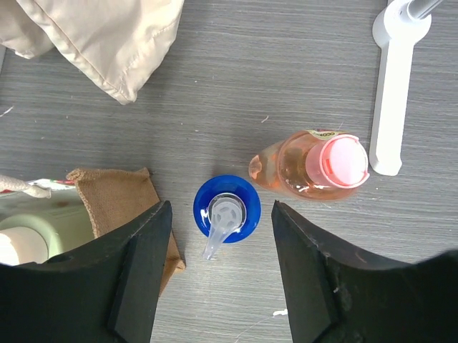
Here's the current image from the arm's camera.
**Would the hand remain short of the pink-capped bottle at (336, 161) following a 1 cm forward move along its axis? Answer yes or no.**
yes

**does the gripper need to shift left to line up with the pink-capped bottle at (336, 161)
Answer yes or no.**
no

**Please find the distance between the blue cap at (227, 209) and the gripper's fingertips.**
3.6 cm

